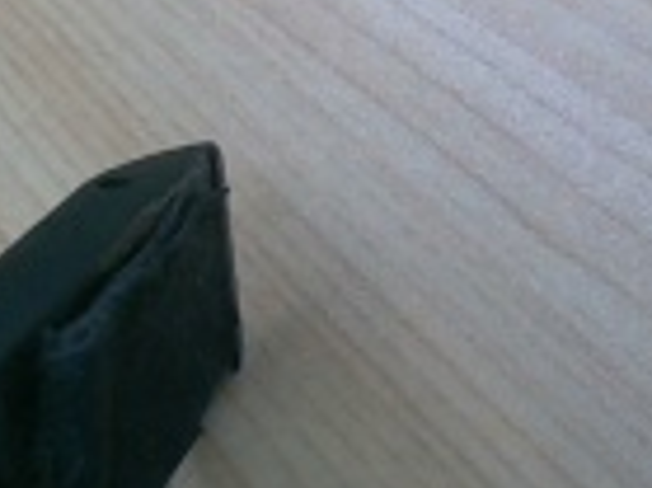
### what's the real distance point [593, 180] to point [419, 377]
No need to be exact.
Roughly 3 cm.

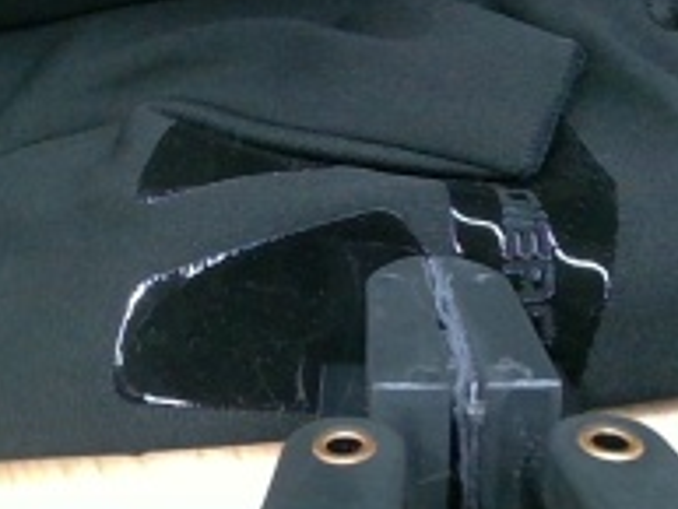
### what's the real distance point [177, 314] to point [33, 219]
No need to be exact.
Roughly 3 cm.

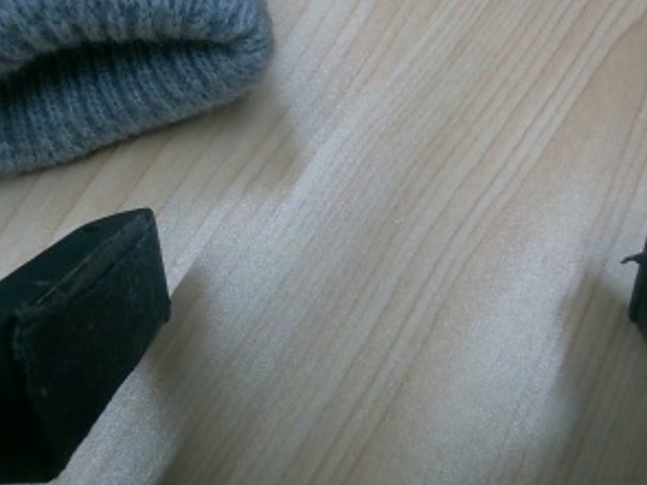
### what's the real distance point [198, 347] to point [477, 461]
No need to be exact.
Roughly 6 cm.

